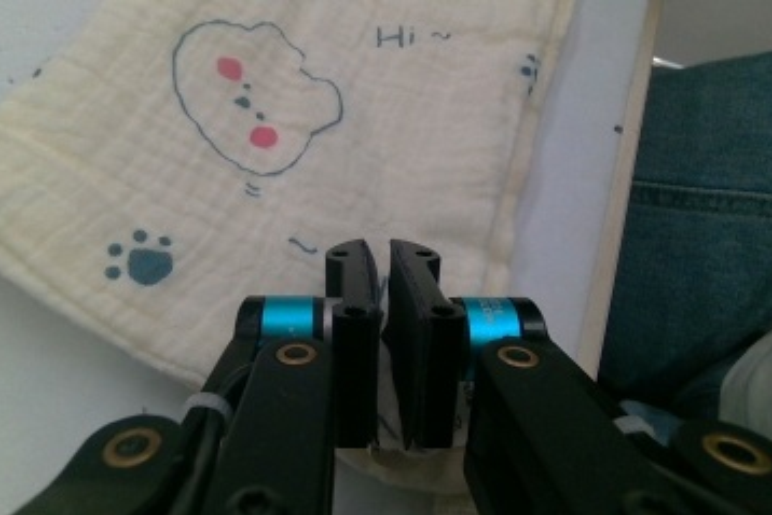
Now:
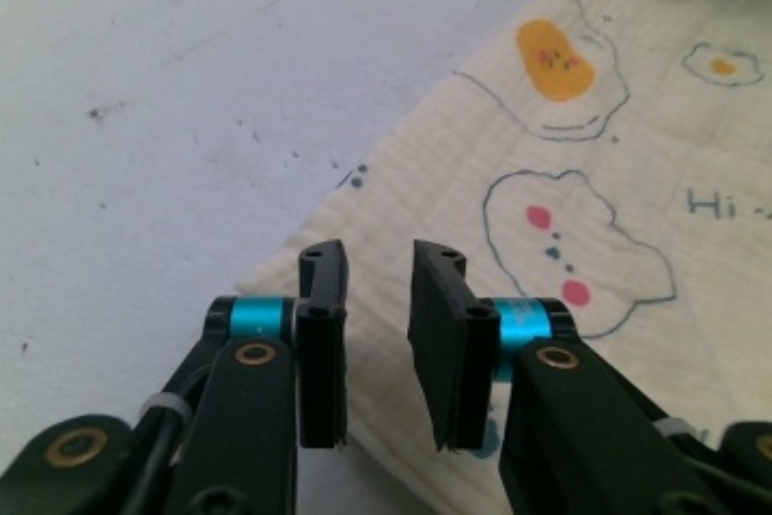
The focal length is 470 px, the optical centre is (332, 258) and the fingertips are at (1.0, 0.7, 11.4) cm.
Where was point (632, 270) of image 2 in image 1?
[311, 105]
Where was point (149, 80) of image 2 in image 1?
out of view
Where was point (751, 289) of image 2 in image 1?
[423, 101]
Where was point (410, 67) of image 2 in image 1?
out of view
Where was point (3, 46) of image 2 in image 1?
out of view
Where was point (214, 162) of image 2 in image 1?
out of view
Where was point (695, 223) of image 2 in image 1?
[381, 54]
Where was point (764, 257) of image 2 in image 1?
[437, 71]
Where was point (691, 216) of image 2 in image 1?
[377, 50]
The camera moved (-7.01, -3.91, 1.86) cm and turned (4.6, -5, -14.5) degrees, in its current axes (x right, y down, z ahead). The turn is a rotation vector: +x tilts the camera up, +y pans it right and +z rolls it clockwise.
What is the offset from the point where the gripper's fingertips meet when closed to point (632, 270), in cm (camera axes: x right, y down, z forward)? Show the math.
In image 1: (311, 105)
Lens distortion: small
With the camera's turn undone = (311, 105) rotated by (-4.6, 5, 14.5) degrees = (385, 150)
Shift in x = 385 - 632 = -247 px
Pixels from centre = 385 - 332 = 53 px
Depth = (focal length * move right - pixels from centre * move ahead) / shift = (470 * (-7.01) - 53 * 1.86) / (-247) = (-3294.7 - 98.58) / (-247) = -3393.28 / (-247) = 13.7 cm
Right of the camera = (x - centre x) * depth / focal length = (632 - 332) * 13.7 / 470 = 8.7 cm
Down from the camera = (y - centre y) * depth / focal length = (270 - 258) * 13.7 / 470 = 0.3 cm
Offset = (right, down, depth) - fingertips = (8.7, 0.3, 13.7) - (1.0, 0.7, 11.4) = (7.7, -0.4, 2.3) cm
Would the fingertips close on that exact spot? no
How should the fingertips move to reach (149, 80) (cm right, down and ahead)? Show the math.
In image 1: out of view, so can't triangulate
Depth: about 18.0 cm
Right of the camera = (x - centre x) * depth / focal length = (149 - 332) * 18.0 / 470 = -7.0 cm
Down from the camera = (y - centre y) * depth / focal length = (80 - 258) * 18.0 / 470 = -6.8 cm
Offset = (right, down, depth) - fingertips = (-7.0, -6.8, 18.0) - (1.0, 0.7, 11.4) = (-8.0, -7.5, 6.6) cm
Would the fingertips close on that exact spot? no
